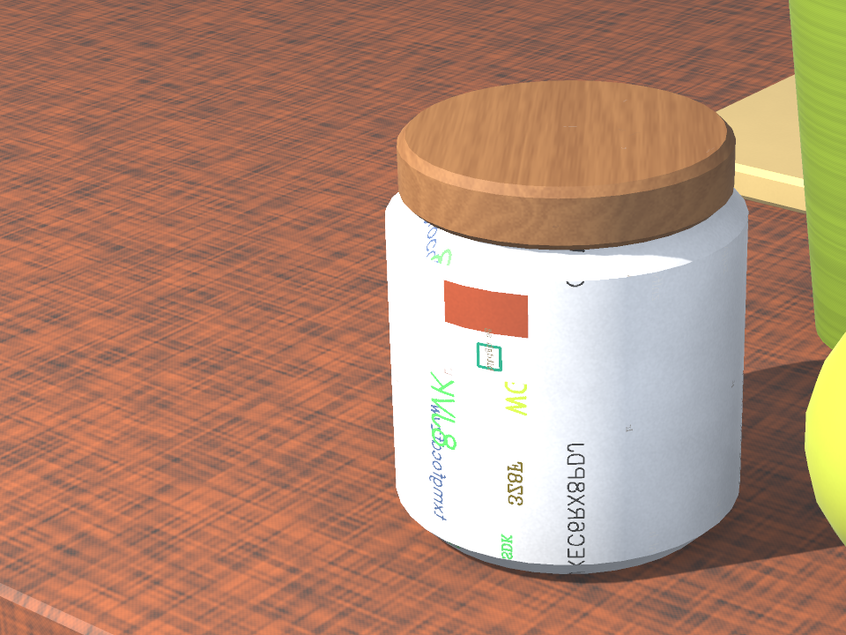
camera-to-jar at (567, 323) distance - 48 centimeters
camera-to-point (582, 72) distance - 86 centimeters
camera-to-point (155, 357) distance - 63 centimeters
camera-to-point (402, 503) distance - 53 centimeters
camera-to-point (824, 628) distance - 48 centimeters
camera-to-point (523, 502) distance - 50 centimeters
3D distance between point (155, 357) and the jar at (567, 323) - 19 centimeters
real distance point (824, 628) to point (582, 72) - 41 centimeters
